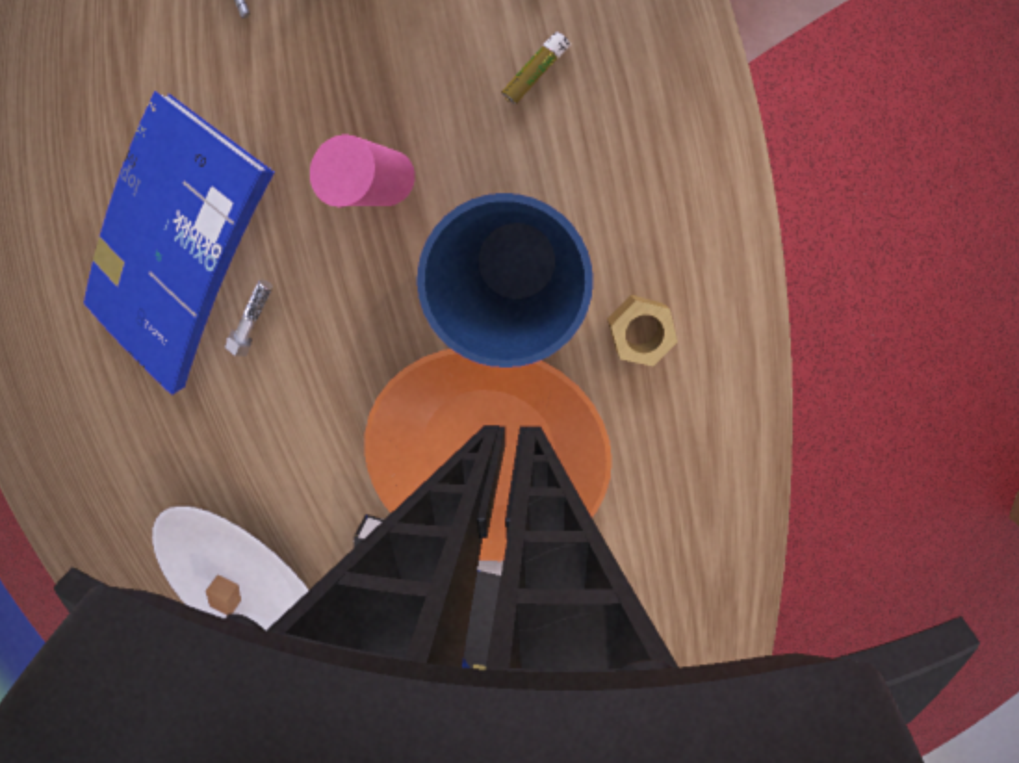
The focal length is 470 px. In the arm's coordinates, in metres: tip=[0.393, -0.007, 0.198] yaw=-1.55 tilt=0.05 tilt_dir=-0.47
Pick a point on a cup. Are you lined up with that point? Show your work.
Cup: at (505, 281)
Going straight down, the gripper lands at: (530, 319)
Offset right in the picture ≈ -0.015 m
Offset up in the picture ≈ 0.012 m
Picture right, in the arm's axes = (cos(yaw), sin(yaw)) = (cos(-1.55), sin(-1.55)) = (0.021, -1.000)
Picture up, in the arm's axes = (-sin(yaw), cos(yaw)) = (1.000, 0.021)
Move = offset right × picture right + offset up × picture up = -0.015 × (0.021, -1.000) + 0.012 × (1.000, 0.021) = (0.012, 0.015) m
New position = tip + move = (0.393, -0.007) + (0.012, 0.015) = (0.405, 0.008) m
Length of the move = √(0.012² + 0.015²) = 0.019 m
Lined up (within 0.02 m)? 0.019 < 0.02, so yes
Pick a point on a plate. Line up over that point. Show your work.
Plate: at (466, 401)
Going straight down, the gripper lands at: (530, 319)
Offset right in the picture ≈ -0.038 m
Offset up in the picture ≈ -0.057 m
Picture right, in the arm's axes = (cos(yaw), sin(yaw)) = (cos(-1.55), sin(-1.55)) = (0.021, -1.000)
Picture up, in the arm's axes = (-sin(yaw), cos(yaw)) = (1.000, 0.021)
Move = offset right × picture right + offset up × picture up = -0.038 × (0.021, -1.000) + (-0.057) × (1.000, 0.021) = (-0.058, 0.037) m
New position = tip + move = (0.393, -0.007) + (-0.058, 0.037) = (0.335, 0.030) m
Length of the move = √((-0.058)² + 0.037²) = 0.069 m
Lined up to begin with (within 0.02 m)? 0.069 ≥ 0.02, so no
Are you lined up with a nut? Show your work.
Nut: at (656, 342)
Going straight down, the gripper lands at: (530, 319)
Offset right in the picture ≈ 0.067 m
Offset up in the picture ≈ -0.019 m
Picture right, in the arm's axes = (cos(yaw), sin(yaw)) = (cos(-1.55), sin(-1.55)) = (0.021, -1.000)
Picture up, in the arm's axes = (-sin(yaw), cos(yaw)) = (1.000, 0.021)
Move = offset right × picture right + offset up × picture up = 0.067 × (0.021, -1.000) + (-0.019) × (1.000, 0.021) = (-0.018, -0.067) m
New position = tip + move = (0.393, -0.007) + (-0.018, -0.067) = (0.375, -0.074) m
Length of the move = √((-0.018)² + (-0.067)²) = 0.069 m
Lined up (within 0.02 m)? 0.069 ≥ 0.02, so no
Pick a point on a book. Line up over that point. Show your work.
Book: at (171, 236)
Going straight down, the gripper lands at: (530, 319)
Offset right in the picture ≈ -0.229 m
Offset up in the picture ≈ 0.052 m
Picture right, in the arm's axes = (cos(yaw), sin(yaw)) = (cos(-1.55), sin(-1.55)) = (0.021, -1.000)
Picture up, in the arm's axes = (-sin(yaw), cos(yaw)) = (1.000, 0.021)
Move = offset right × picture right + offset up × picture up = -0.229 × (0.021, -1.000) + 0.052 × (1.000, 0.021) = (0.047, 0.230) m
New position = tip + move = (0.393, -0.007) + (0.047, 0.230) = (0.440, 0.223) m
Length of the move = √(0.047² + 0.230²) = 0.235 m
Lined up to begin with (within 0.02 m)? 0.235 ≥ 0.02, so no
